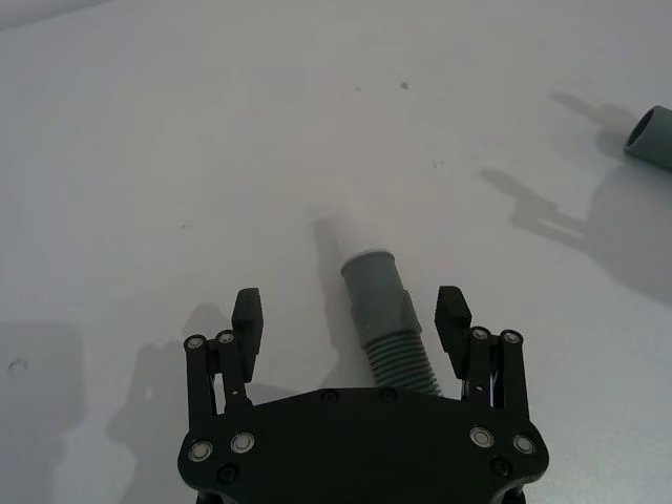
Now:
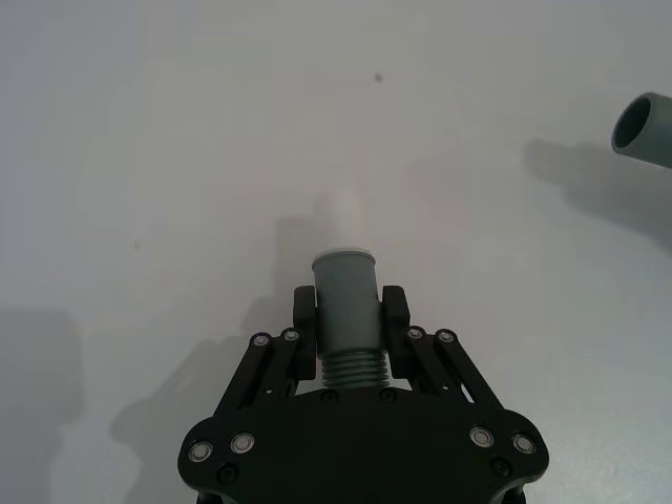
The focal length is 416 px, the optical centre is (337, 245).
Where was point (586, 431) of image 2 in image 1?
[592, 410]
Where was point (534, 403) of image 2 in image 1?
[544, 384]
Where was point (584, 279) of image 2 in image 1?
[591, 278]
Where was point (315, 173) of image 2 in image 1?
[347, 179]
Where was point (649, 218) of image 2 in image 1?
[652, 226]
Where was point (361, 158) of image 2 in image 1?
[389, 167]
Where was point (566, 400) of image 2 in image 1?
[573, 383]
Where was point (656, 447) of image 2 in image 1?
[658, 428]
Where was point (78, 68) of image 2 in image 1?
[143, 88]
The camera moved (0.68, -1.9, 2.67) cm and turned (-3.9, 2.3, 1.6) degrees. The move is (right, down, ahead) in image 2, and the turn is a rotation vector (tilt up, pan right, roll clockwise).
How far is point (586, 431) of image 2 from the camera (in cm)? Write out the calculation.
In image 1: (592, 410)
Lens distortion: small
Without the rotation = (592, 410) rotated by (3.9, -2.3, -1.6) degrees = (568, 368)
Shift in y = 368 - 431 = -63 px
Pixels from centre = 368 - 245 = 123 px
Depth = (focal length * move down - pixels from centre * move ahead) / shift = (416 * (-1.9) - 123 * 2.67) / (-63) = (-790.4 - 328.41) / (-63) = -1118.81 / (-63) = 17.8 cm
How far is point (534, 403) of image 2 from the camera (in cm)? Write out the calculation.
In image 1: (544, 384)
Lens distortion: small
Without the rotation = (544, 384) rotated by (3.9, -2.3, -1.6) degrees = (523, 346)
Shift in y = 346 - 403 = -57 px
Pixels from centre = 346 - 245 = 101 px
Depth = (focal length * move down - pixels from centre * move ahead) / shift = (416 * (-1.9) - 101 * 2.67) / (-57) = (-790.4 - 269.67) / (-57) = -1060.07 / (-57) = 18.6 cm
